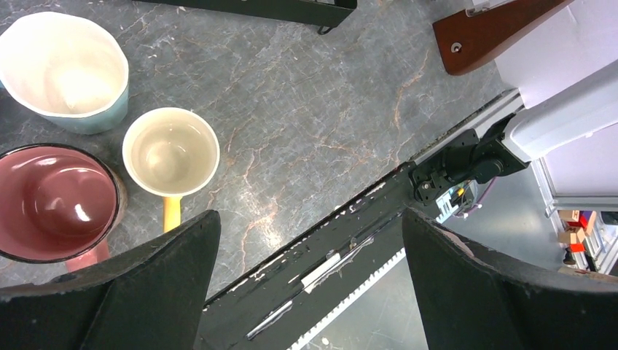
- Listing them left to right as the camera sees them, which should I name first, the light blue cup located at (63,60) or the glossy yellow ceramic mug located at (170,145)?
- the light blue cup
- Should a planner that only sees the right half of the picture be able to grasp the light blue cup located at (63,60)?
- no
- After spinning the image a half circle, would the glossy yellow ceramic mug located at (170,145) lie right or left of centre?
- right
